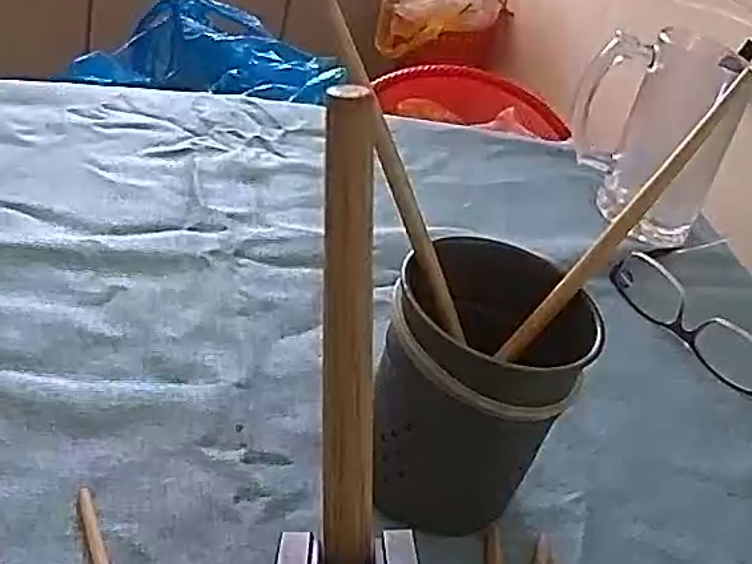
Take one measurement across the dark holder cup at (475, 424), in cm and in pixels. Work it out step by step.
True span ≈ 12.2 cm
Endpoints: (452, 534), (514, 245)
Span in pixels = sqrt((514 - 452)^2 + (534 - 245)^2) = 296 px
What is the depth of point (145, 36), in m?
0.948
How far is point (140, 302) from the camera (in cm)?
41.1
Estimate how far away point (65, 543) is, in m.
0.295
